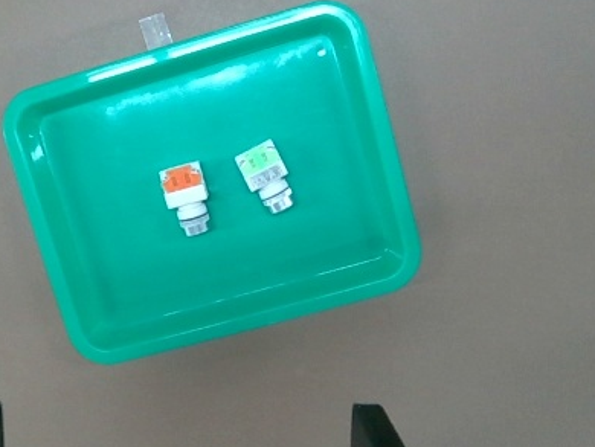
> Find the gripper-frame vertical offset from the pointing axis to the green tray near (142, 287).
Down 6.3 cm.
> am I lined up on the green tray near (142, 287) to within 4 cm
No.
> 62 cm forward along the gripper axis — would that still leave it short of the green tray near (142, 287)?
No.
